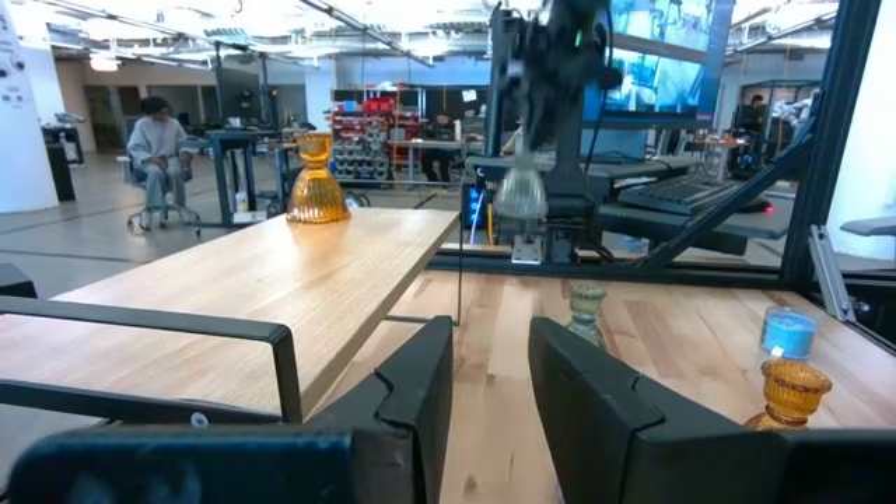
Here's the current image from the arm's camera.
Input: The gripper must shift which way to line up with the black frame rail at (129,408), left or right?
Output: left
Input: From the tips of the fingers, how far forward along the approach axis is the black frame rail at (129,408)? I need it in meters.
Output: 0.05 m
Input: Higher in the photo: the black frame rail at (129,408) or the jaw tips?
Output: the jaw tips
